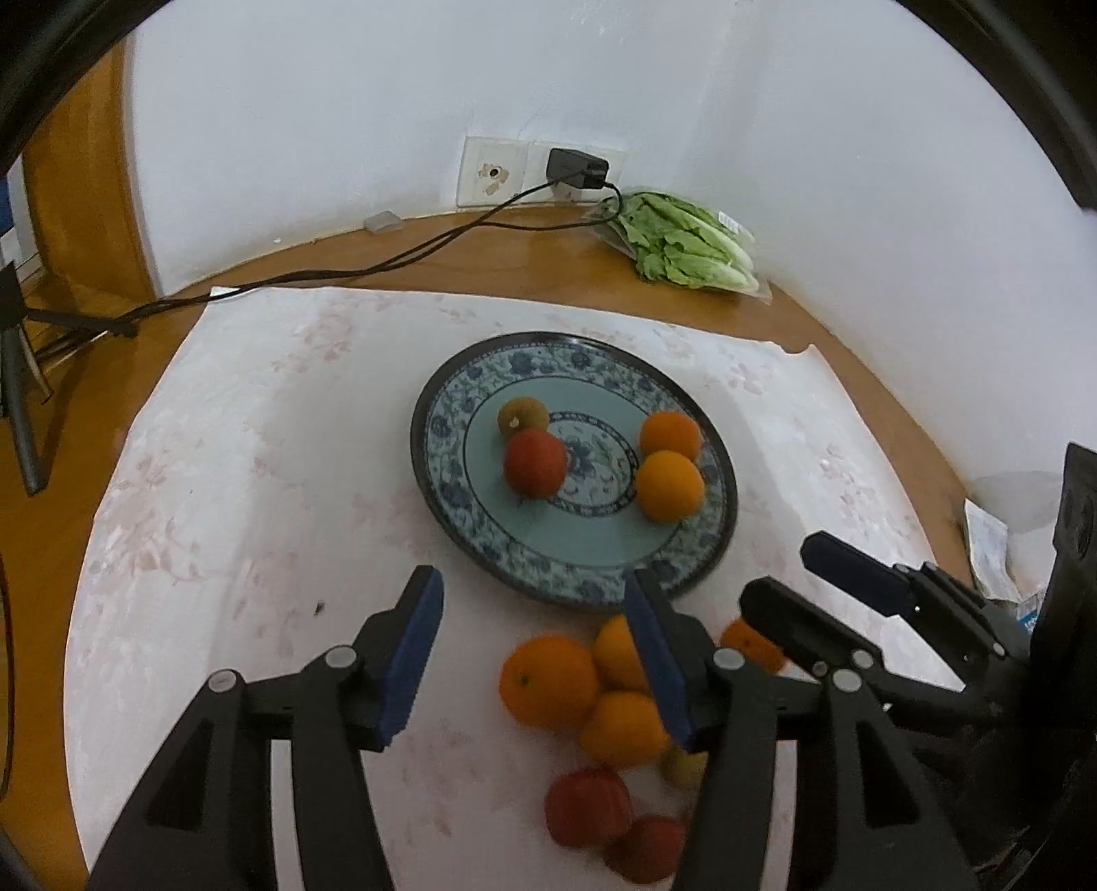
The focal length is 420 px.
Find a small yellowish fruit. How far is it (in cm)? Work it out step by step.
Pixel: (523, 415)
Edges: (496, 422), (546, 408)
Size in pixels = √((546 − 496)² + (422 − 408)²) = 52 px
Real size ≈ 2.6 cm
Depth = focal length × real size ÷ size in pixels = 420 × 2.6 ÷ 52 = 21.0 cm
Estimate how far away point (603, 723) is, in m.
0.125
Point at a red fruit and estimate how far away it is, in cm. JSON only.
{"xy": [535, 463], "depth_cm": 18.3}
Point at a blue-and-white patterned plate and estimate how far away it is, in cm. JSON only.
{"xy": [439, 439], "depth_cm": 20.1}
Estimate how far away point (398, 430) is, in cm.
21.2
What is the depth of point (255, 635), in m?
0.135
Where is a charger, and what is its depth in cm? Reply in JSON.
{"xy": [576, 168], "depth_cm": 39.8}
